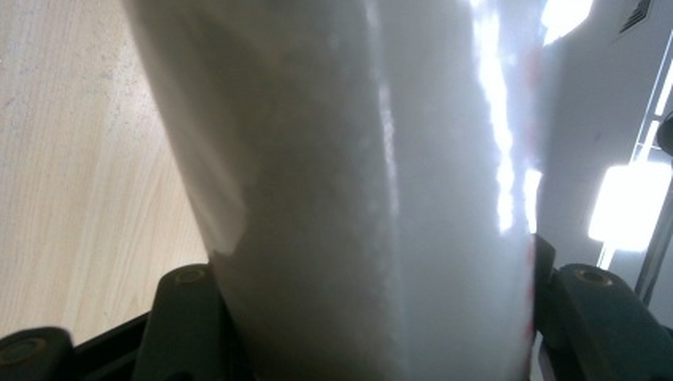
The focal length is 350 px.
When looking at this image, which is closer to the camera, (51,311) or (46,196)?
(46,196)

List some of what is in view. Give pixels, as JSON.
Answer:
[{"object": "bag", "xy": [357, 197]}]

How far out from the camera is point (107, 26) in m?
0.186

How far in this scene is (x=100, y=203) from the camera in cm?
21.2

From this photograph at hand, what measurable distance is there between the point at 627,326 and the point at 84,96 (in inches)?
9.21

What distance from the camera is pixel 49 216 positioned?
0.181 m

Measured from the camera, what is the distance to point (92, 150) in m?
0.197

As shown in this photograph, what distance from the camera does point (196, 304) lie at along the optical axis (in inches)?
2.55

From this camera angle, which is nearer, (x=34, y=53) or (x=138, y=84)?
(x=34, y=53)

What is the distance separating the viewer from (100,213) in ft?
0.702

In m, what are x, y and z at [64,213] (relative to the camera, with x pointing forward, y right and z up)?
(0.189, -0.150, -0.013)

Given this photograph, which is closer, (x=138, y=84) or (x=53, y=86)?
(x=53, y=86)

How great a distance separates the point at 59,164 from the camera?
7.03 inches

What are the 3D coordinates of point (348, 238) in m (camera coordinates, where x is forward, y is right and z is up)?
(0.055, 0.002, -0.008)

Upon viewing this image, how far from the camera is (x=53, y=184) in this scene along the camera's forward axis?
0.582ft

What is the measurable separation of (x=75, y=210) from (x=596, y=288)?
9.33 inches

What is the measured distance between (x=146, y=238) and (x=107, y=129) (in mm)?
98

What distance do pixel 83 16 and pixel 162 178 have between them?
0.412ft
